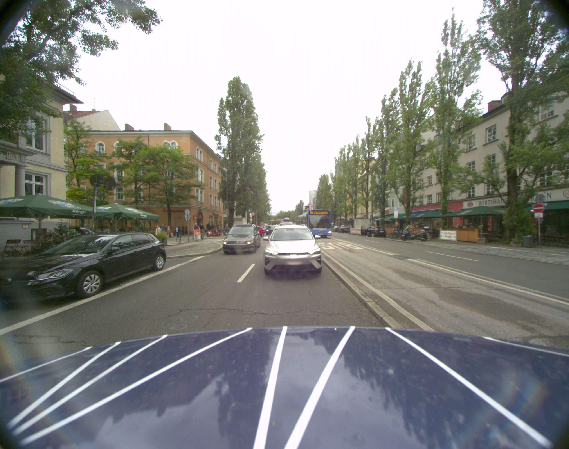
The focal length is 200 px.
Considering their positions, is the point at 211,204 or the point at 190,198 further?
the point at 211,204

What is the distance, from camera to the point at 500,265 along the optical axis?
796cm

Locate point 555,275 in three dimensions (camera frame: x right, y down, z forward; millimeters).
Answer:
(8768, 1570, 6485)

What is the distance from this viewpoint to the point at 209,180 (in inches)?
1594

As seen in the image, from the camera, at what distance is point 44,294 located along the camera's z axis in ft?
12.5

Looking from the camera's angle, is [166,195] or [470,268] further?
[166,195]

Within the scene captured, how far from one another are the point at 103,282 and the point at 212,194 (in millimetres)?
39690

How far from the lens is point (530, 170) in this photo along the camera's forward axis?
13.9 meters

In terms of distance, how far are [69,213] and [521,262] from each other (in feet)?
64.6

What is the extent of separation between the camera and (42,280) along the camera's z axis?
3900mm

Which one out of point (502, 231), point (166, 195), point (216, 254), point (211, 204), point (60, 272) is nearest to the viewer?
point (60, 272)

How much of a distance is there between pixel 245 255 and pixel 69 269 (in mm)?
7161

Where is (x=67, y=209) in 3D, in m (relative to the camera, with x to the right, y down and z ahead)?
(-9.56, -0.74, 8.75)

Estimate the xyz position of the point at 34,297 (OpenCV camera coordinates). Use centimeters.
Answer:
(-469, 132, 374)

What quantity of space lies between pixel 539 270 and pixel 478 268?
6.62ft

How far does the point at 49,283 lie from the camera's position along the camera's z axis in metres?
4.05

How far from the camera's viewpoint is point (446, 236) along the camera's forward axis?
15.8m

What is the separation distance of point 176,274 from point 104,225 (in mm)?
39284

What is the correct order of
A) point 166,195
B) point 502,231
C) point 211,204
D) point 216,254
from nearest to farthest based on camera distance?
point 216,254
point 502,231
point 166,195
point 211,204

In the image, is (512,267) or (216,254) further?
(216,254)

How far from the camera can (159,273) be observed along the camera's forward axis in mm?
7131

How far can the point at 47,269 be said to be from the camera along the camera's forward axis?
4.25 meters

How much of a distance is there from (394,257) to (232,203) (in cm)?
2897
